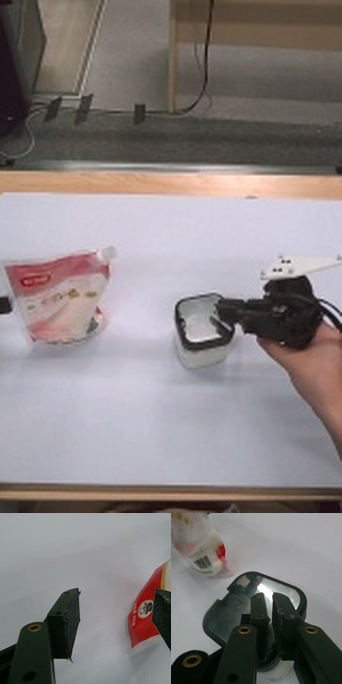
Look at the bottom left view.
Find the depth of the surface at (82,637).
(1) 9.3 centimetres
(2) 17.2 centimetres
2
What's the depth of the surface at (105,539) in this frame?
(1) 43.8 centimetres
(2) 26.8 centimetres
2
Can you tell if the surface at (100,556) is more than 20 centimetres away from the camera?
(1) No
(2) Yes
2
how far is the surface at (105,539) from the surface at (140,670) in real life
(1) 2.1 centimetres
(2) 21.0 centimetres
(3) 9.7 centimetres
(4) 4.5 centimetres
2
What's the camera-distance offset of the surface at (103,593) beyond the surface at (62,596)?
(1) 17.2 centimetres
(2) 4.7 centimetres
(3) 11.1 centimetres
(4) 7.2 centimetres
3
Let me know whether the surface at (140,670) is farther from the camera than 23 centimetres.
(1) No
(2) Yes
1
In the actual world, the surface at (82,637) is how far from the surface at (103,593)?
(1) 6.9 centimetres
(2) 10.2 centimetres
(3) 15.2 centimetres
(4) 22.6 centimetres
1
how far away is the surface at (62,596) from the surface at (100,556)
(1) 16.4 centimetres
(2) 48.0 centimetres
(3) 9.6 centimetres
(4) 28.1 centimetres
1
